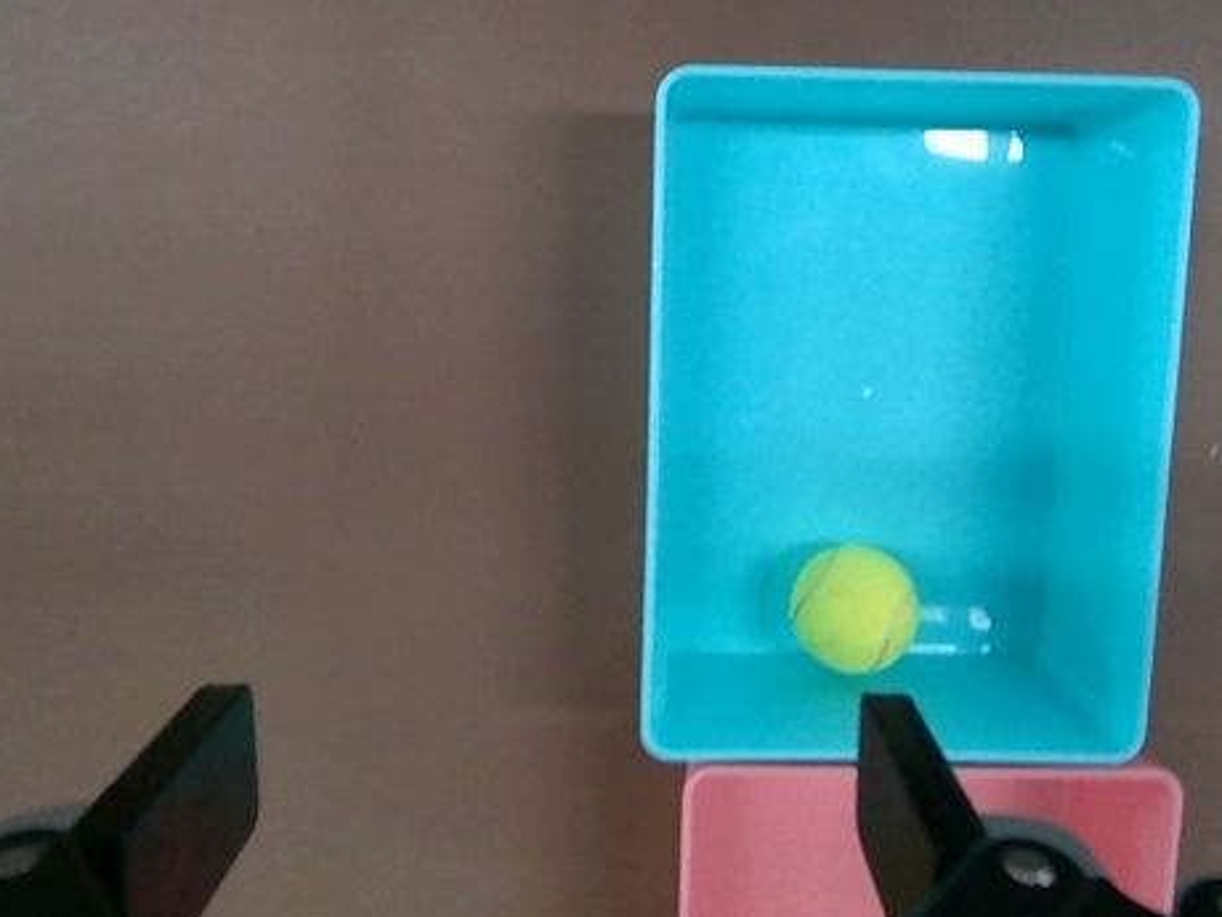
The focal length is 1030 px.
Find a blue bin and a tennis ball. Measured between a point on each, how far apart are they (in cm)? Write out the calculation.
Blue bin: at (920, 272), depth ≈ 55.6 cm
Tennis ball: at (854, 591), depth ≈ 53.2 cm
Gap in the image plane ≈ 17.2 cm
Depth gap = 55.6 − 53.2 = 2.4 cm
Total distance = √(gap in the image plane² + depth gap²) = √(17.2² + 2.4²) = 17.4 cm
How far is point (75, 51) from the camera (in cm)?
53.9
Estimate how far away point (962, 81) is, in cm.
45.6
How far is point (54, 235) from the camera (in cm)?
55.0
